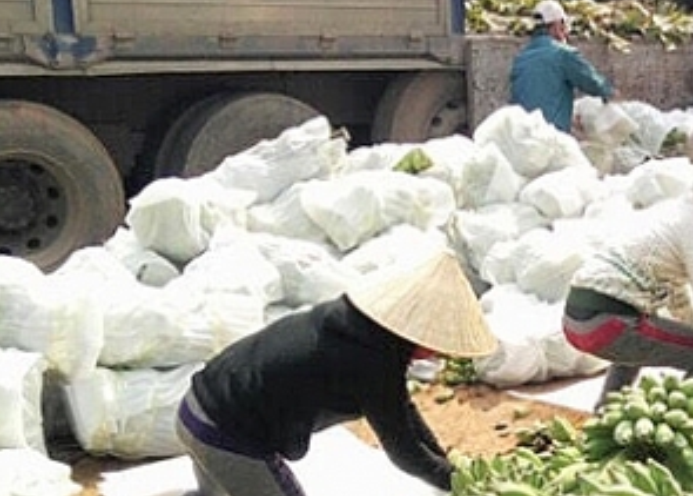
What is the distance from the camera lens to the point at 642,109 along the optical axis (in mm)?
9736

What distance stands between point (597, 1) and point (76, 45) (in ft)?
18.7

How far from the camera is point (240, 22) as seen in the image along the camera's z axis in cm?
856

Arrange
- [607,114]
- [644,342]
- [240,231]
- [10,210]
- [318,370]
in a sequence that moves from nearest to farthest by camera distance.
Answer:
[318,370] < [644,342] < [240,231] < [10,210] < [607,114]

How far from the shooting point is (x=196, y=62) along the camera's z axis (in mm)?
8453

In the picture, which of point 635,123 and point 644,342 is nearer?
point 644,342

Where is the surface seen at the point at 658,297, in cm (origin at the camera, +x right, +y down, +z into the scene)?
(131, 20, 499)

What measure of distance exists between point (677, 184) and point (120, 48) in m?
3.67

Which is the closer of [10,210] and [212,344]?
[212,344]

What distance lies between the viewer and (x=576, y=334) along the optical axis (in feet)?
16.9

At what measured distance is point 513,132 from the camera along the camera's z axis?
315 inches

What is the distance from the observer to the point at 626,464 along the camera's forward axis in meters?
2.67

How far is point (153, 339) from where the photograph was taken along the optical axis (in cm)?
557

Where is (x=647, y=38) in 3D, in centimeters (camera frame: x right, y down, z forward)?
(268, -186, 1076)

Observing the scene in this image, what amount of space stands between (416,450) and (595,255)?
1.60 metres

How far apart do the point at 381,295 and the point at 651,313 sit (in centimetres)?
168

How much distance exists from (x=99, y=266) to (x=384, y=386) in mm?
2488

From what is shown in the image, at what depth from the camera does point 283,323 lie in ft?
14.0

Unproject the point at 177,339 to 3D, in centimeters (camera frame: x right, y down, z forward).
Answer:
(-76, 42, 561)

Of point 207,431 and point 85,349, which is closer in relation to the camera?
point 207,431

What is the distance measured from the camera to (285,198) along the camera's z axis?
7169 mm

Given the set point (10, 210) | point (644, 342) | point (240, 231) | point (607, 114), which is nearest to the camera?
point (644, 342)

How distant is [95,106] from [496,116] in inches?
109
